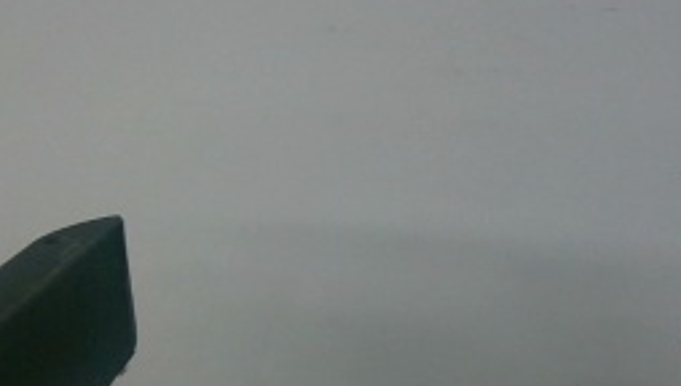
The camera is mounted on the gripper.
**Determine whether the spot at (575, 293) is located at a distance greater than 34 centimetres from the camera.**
nope

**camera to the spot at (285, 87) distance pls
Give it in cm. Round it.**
20 centimetres or so.

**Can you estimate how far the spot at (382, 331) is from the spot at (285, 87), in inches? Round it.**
Roughly 4 inches in a straight line.

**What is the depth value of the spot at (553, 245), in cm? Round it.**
It's about 15 centimetres away.

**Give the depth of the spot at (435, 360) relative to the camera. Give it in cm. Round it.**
Depth: 14 centimetres.

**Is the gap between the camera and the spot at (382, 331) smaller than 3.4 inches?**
nope

